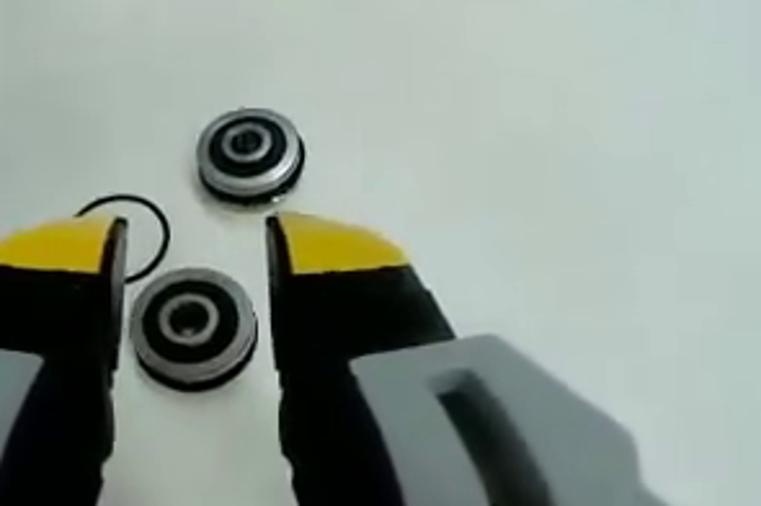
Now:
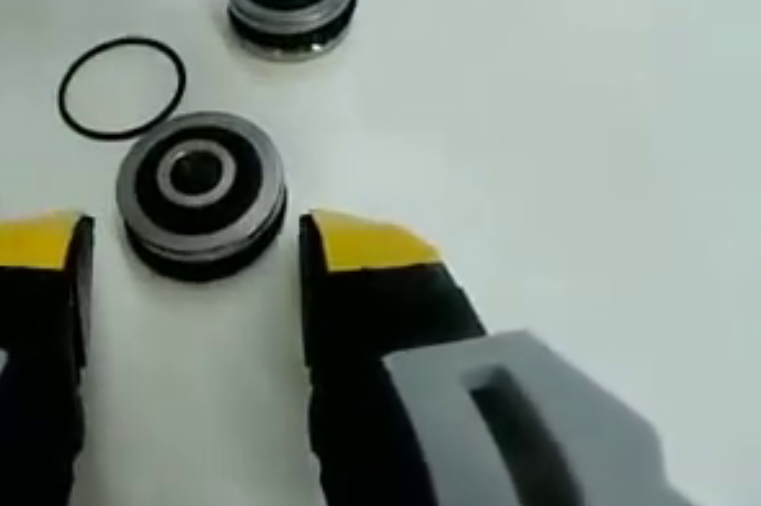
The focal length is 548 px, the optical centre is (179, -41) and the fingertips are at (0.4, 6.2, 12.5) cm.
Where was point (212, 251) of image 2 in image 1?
[205, 374]
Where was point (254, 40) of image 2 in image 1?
[223, 198]
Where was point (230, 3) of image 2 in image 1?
[201, 167]
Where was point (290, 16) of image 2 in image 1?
[251, 182]
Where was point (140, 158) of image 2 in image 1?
[143, 306]
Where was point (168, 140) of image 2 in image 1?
[164, 293]
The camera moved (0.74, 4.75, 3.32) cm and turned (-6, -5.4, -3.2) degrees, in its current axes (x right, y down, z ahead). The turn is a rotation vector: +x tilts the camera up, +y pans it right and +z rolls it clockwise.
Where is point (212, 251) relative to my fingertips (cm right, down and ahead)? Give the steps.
In image 1: (205, 374)
Lens distortion: too large to triangulate
Depth by eye ≈ 11.1 cm
Right of the camera ≈ 0.7 cm
Down from the camera ≈ 6.6 cm
From the fingertips = (right, down, depth) − fingertips = (0.7, 6.6, 11.1) − (0.4, 6.2, 12.5) = (0.3, 0.4, -1.4) cm
Would closing now pinch that exact spot? yes
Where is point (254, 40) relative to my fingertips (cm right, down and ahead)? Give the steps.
In image 1: (223, 198)
Lens distortion: too large to triangulate
Depth by eye ≈ 17.3 cm
Right of the camera = (x − centre x) × depth / focal length = (254 − 179) × 17.3 / 548 = 2.4 cm
Down from the camera = (y − centre y) × depth / focal length = (40 − (-41)) × 17.3 / 548 = 2.6 cm
From the fingertips = (right, down, depth) − fingertips = (2.4, 2.6, 17.3) − (0.4, 6.2, 12.5) = (2.0, -3.6, 4.8) cm
Would closing now pinch that exact spot? no
